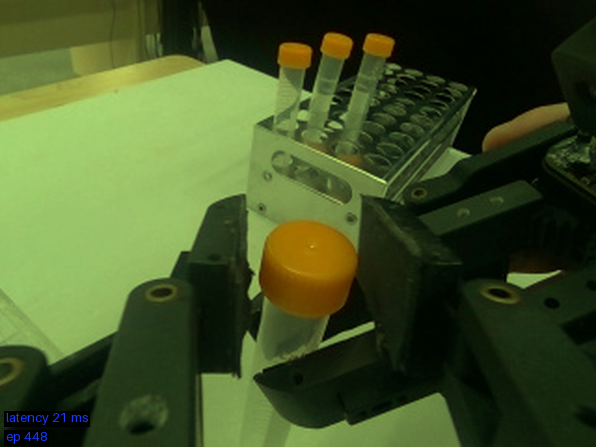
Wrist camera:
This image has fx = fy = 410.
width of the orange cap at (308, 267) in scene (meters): 0.02
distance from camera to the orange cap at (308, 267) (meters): 0.08
